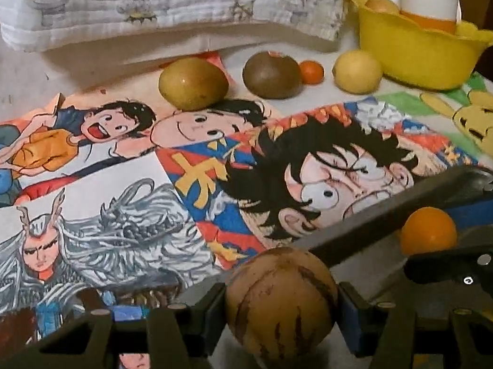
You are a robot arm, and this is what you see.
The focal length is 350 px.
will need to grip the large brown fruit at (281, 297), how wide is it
Approximately 4.6 cm

